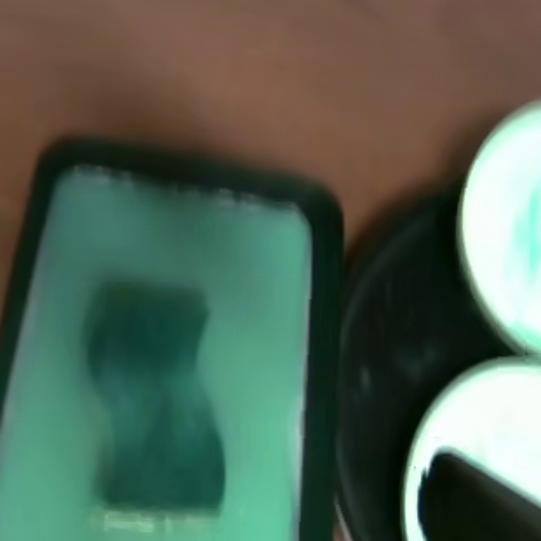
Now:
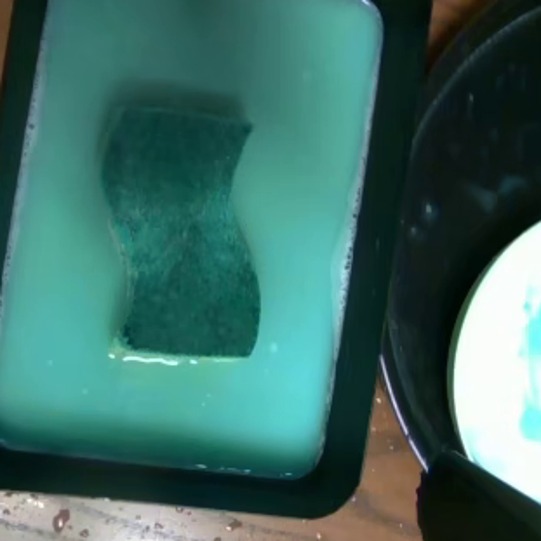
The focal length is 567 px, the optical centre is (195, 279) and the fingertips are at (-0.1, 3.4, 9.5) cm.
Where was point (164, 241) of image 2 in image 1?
[140, 410]
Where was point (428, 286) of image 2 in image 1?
[374, 448]
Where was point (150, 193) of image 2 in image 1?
[128, 367]
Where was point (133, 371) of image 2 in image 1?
[113, 539]
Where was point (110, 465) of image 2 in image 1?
out of view
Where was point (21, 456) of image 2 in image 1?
out of view
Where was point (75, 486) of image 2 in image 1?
out of view
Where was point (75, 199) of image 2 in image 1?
[63, 378]
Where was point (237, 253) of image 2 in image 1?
[204, 420]
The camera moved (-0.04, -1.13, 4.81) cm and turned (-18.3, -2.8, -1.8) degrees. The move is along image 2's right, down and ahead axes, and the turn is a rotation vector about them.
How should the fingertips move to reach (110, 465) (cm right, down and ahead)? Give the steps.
Match in image 1: out of view, so can't triangulate
Depth ≈ 27.7 cm
Right of the camera = (x − centre x) × depth / focal length = (110 − 195) × 27.7 / 567 = -4.2 cm
Down from the camera = (y − centre y) × depth / focal length = (465 − 279) × 27.7 / 567 = 9.1 cm
From the fingertips = (right, down, depth) − fingertips = (-4.2, 9.1, 27.7) − (-0.1, 3.4, 9.5) = (-4.1, 5.7, 18.2) cm
Between the fingers? no
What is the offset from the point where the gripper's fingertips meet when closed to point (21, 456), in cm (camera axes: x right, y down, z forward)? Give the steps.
Match in image 1: out of view, so can't triangulate
Depth ≈ 27.0 cm
Right of the camera = (x − centre x) × depth / focal length = (21 − 195) × 27.0 / 567 = -8.3 cm
Down from the camera = (y − centre y) × depth / focal length = (456 − 279) × 27.0 / 567 = 8.4 cm
From the fingertips = (right, down, depth) − fingertips = (-8.3, 8.4, 27.0) − (-0.1, 3.4, 9.5) = (-8.2, 5.0, 17.5) cm
Between the fingers? no
